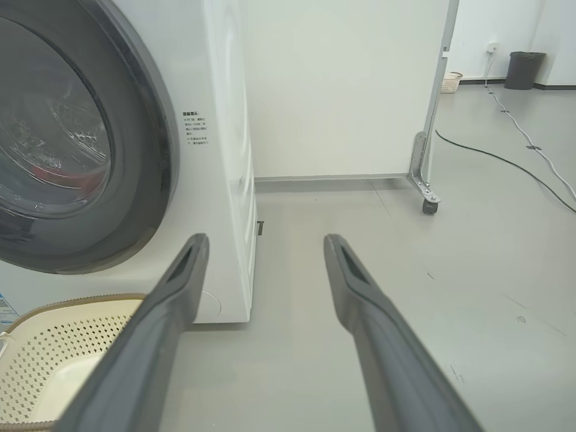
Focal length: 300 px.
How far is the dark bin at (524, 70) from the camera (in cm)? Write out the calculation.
Actual span ≈ 21.8 cm
Opposite edges: (508, 67), (537, 73)
Span in pixels = √((537 - 508)² + (73 - 67)²) = 30 px
Distance = focal length × actual span / span in pixels = 300 × 21.8 / 30 = 218.0 cm
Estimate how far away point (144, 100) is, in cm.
33.0
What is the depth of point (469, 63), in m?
2.568
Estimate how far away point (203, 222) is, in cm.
46.7
